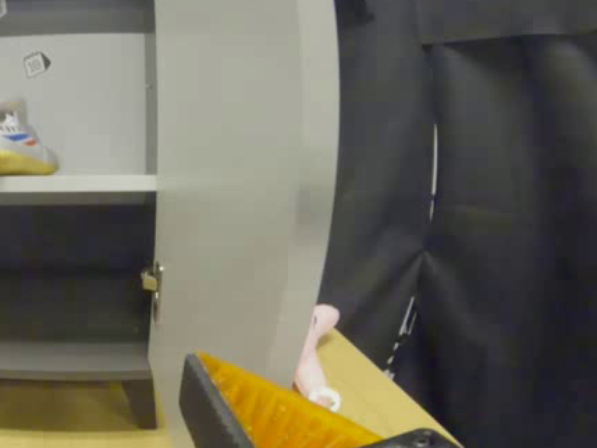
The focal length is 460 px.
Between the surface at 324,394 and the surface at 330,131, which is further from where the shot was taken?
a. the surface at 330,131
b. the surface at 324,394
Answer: b
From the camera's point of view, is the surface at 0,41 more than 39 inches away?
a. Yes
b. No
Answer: b
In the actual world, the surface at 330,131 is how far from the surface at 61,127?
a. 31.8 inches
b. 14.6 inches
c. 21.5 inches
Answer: c
